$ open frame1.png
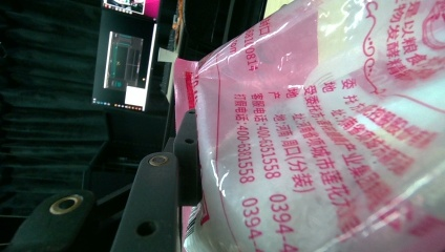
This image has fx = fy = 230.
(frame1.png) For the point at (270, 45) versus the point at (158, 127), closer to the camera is the point at (270, 45).
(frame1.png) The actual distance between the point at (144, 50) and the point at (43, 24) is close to 0.75 metres.
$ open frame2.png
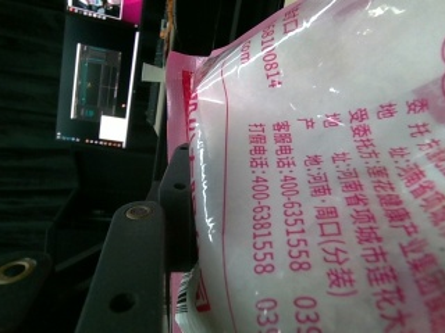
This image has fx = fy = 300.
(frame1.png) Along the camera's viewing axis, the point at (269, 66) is 0.11 metres out.
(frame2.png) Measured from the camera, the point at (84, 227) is 1.36 metres away.
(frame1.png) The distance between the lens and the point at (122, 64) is 1.41 metres.
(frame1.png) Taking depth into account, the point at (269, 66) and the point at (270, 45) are 0.01 metres apart.
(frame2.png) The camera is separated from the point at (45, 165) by 1.67 metres.
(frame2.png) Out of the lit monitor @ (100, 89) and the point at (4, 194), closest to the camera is the lit monitor @ (100, 89).
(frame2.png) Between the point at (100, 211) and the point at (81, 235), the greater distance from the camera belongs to the point at (100, 211).
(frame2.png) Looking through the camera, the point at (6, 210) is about 1.69 metres away.
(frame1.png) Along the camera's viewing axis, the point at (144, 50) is 1.42 metres out.
